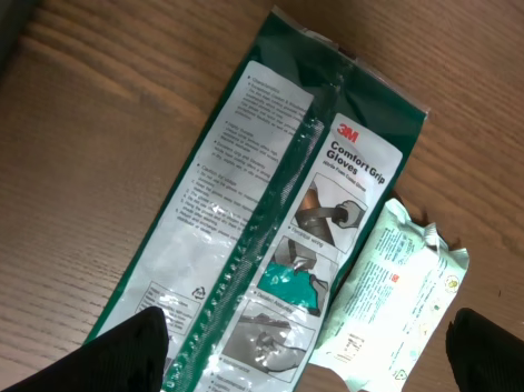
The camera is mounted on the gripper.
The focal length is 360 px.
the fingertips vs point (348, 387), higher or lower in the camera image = higher
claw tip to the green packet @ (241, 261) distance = 14.8 cm
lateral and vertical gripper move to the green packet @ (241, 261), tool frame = left: 4.1 cm and down: 6.8 cm
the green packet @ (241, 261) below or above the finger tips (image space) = above
